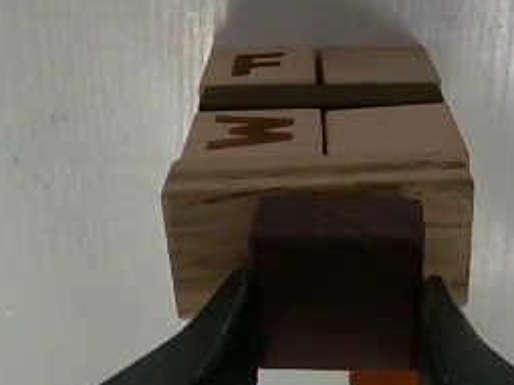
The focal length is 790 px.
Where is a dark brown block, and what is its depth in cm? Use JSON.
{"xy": [333, 259], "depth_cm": 13.3}
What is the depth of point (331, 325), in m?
0.139
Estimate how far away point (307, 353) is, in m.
0.142
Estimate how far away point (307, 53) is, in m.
0.221
